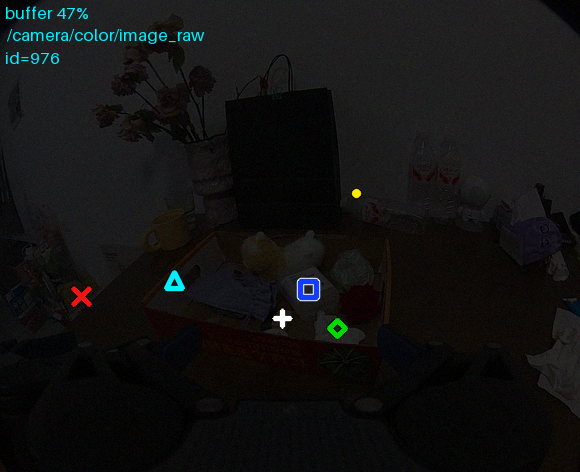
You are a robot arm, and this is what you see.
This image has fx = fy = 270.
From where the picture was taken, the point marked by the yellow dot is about seventy centimetres away.
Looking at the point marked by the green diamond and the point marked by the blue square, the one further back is the point marked by the blue square.
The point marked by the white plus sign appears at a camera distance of thirty-eight centimetres.
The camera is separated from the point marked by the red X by one hundred thirty-eight centimetres.
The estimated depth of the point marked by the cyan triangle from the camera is forty-one centimetres.
